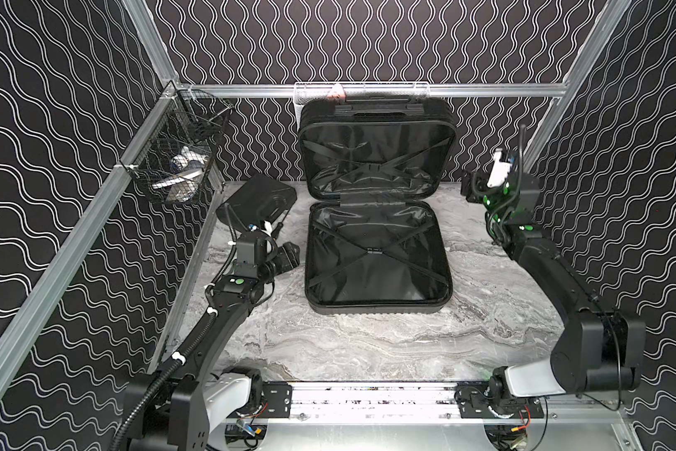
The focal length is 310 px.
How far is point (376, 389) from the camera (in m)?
0.782
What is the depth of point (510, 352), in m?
0.834
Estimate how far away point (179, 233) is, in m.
0.999
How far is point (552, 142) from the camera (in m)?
1.046
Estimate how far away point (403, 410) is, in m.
0.752
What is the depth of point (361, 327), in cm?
87.7
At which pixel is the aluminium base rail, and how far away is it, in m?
(414, 402), 0.769 m
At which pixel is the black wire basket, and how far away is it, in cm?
(171, 160), 85.5 cm
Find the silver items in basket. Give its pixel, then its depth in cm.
(183, 182), 74.9 cm
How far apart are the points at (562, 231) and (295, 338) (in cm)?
87.9
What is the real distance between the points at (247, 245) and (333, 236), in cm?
37.3
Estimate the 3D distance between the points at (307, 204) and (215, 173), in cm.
38.6
